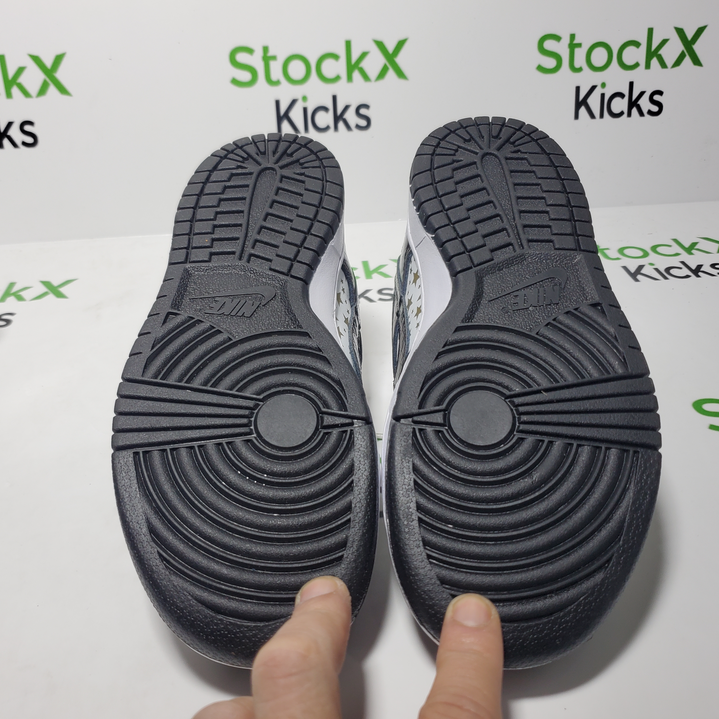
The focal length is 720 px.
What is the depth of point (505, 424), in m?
0.32
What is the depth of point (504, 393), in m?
0.32
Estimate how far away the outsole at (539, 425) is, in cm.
37.8
